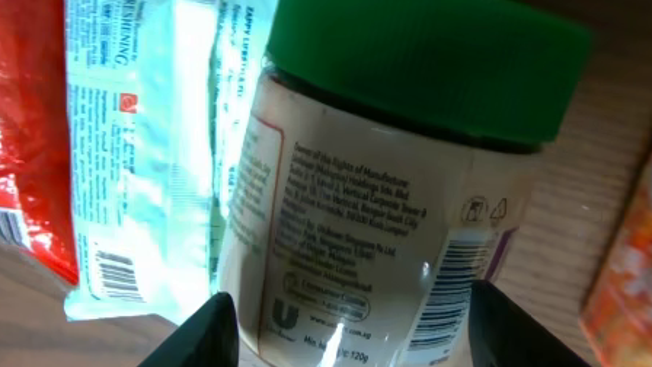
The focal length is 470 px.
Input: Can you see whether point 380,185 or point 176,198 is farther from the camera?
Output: Point 176,198
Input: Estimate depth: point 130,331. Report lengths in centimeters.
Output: 19.2cm
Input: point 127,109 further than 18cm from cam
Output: No
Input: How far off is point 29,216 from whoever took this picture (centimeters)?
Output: 14.8cm
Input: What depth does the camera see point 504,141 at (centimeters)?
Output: 8.3cm
